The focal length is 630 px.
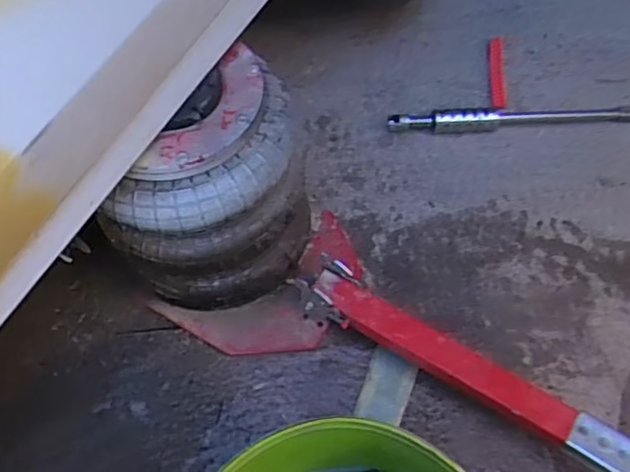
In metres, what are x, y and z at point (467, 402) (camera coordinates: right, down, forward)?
(0.174, 0.190, 0.711)

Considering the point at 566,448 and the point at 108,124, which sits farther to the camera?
the point at 566,448

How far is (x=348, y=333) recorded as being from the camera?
2.514 feet

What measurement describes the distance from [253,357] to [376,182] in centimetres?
29.0

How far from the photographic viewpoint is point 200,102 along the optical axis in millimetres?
569

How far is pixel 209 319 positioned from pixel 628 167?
0.58 metres

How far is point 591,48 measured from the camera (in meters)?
0.92

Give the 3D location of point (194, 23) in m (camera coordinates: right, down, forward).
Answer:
(-0.101, -0.178, 0.534)

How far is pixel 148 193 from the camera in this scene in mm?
568

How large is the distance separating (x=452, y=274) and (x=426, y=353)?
0.414ft

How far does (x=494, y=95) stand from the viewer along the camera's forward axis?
895 mm

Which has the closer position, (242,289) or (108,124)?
(108,124)

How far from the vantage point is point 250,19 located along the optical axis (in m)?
0.60

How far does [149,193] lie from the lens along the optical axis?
0.57 meters

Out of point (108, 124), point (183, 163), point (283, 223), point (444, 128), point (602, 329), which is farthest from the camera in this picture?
point (444, 128)

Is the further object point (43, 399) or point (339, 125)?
point (339, 125)

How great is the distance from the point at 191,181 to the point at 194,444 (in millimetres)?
325

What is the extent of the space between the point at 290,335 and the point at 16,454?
1.101ft

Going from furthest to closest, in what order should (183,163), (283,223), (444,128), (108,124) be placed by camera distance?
(444,128) > (283,223) > (183,163) > (108,124)

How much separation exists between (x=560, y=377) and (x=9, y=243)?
59.6cm

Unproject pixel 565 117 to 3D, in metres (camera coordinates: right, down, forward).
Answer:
(0.345, -0.164, 0.854)

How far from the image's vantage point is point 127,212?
57.6 centimetres

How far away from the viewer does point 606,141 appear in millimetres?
840
